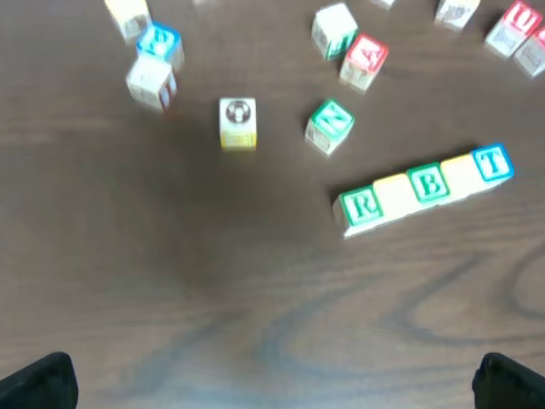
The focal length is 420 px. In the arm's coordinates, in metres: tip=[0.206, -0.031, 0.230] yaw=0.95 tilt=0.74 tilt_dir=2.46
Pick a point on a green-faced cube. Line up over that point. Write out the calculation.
Green-faced cube: pixel (329, 122)
Where the gripper would land: (251, 359)
Error right in the picture ≈ 0.059 m
Error up in the picture ≈ 0.190 m
Picture right, in the arm's axes = (cos(yaw), sin(yaw)) = (cos(0.95), sin(0.95)) = (0.582, 0.813)
Picture up, in the arm's axes = (-sin(yaw), cos(yaw)) = (-0.813, 0.582)
Move = error right × picture right + error up × picture up = 0.059 × (0.582, 0.813) + 0.190 × (-0.813, 0.582) = (-0.120, 0.159) m
New position = tip + move = (0.206, -0.031) + (-0.120, 0.159) = (0.086, 0.128) m
Length of the move = √((-0.120)² + 0.159²) = 0.199 m
Already lined up (within 0.02 m)? 0.199 ≥ 0.02, so no
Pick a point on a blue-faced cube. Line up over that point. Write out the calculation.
Blue-faced cube: pixel (159, 44)
Where the gripper would land: (251, 359)
Error right in the picture ≈ -0.086 m
Error up in the picture ≈ 0.257 m
Picture right, in the arm's axes = (cos(yaw), sin(yaw)) = (cos(0.95), sin(0.95)) = (0.582, 0.813)
Picture up, in the arm's axes = (-sin(yaw), cos(yaw)) = (-0.813, 0.582)
Move = error right × picture right + error up × picture up = -0.086 × (0.582, 0.813) + 0.257 × (-0.813, 0.582) = (-0.259, 0.080) m
New position = tip + move = (0.206, -0.031) + (-0.259, 0.080) = (-0.053, 0.049) m
Length of the move = √((-0.259)² + 0.080²) = 0.271 m
Already lined up (within 0.02 m)? 0.271 ≥ 0.02, so no
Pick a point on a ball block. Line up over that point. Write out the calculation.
Ball block: pixel (238, 108)
Where the gripper would land: (251, 359)
Error right in the picture ≈ -0.016 m
Error up in the picture ≈ 0.198 m
Picture right, in the arm's axes = (cos(yaw), sin(yaw)) = (cos(0.95), sin(0.95)) = (0.582, 0.813)
Picture up, in the arm's axes = (-sin(yaw), cos(yaw)) = (-0.813, 0.582)
Move = error right × picture right + error up × picture up = -0.016 × (0.582, 0.813) + 0.198 × (-0.813, 0.582) = (-0.170, 0.102) m
New position = tip + move = (0.206, -0.031) + (-0.170, 0.102) = (0.036, 0.071) m
Length of the move = √((-0.170)² + 0.102²) = 0.198 m
Already lined up (within 0.02 m)? 0.198 ≥ 0.02, so no
